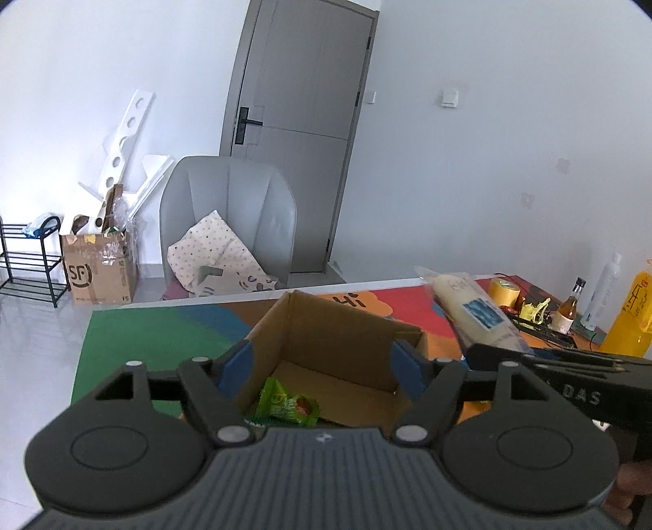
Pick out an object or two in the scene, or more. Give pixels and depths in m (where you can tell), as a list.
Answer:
- yellow bottle (631,314)
- grey chair (228,212): 1.020 m
- small bottle (568,310): 0.533 m
- white bottle (603,292)
- open cardboard box (338,334): 0.332 m
- green snack packet (287,406): 0.268 m

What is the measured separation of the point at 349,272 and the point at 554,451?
2.04m

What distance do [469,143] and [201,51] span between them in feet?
5.04

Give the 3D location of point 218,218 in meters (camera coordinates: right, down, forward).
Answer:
(-0.348, -0.181, 0.958)

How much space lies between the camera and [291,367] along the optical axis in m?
0.35

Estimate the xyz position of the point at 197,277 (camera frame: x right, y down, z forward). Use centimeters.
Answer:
(-38.2, 1.3, 86.6)

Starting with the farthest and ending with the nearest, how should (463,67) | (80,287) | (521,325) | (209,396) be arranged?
(80,287)
(463,67)
(521,325)
(209,396)

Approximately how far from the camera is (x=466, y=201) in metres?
1.18

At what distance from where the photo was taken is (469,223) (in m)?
1.18

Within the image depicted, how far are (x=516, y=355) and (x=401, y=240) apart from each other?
149.3 centimetres

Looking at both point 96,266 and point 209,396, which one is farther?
point 96,266

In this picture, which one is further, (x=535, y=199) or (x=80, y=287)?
(x=80, y=287)

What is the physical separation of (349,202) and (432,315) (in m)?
1.59

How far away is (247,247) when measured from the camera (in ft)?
3.48

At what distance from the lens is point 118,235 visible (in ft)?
4.27

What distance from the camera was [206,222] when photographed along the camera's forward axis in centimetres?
94.0

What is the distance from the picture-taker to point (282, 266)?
1.06m

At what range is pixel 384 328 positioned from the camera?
315 millimetres
